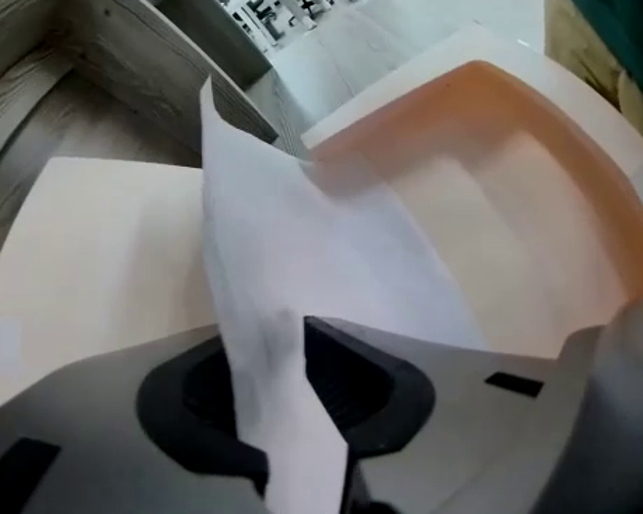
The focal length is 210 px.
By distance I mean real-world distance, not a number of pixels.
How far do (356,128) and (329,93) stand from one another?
0.536 ft

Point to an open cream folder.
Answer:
(533, 184)

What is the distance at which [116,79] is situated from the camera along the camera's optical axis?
126mm

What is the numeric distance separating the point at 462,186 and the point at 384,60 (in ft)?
0.777

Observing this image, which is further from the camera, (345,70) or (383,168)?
(345,70)

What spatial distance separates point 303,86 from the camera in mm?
298

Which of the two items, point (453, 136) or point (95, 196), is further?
point (453, 136)

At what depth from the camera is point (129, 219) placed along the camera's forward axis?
0.383 feet

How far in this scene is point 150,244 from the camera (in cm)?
12.1

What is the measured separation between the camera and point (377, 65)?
0.245m

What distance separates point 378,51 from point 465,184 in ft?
0.883

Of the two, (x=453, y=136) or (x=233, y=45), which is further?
(x=233, y=45)

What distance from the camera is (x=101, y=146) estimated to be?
142mm

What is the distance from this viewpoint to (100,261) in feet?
0.306

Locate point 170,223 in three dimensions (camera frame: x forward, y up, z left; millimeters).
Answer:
(137, 23, 116)

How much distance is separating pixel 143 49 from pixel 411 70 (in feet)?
0.950

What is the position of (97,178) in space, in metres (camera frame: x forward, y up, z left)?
(0.106, 0.057, 0.181)

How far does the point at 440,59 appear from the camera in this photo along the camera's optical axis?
0.137 metres
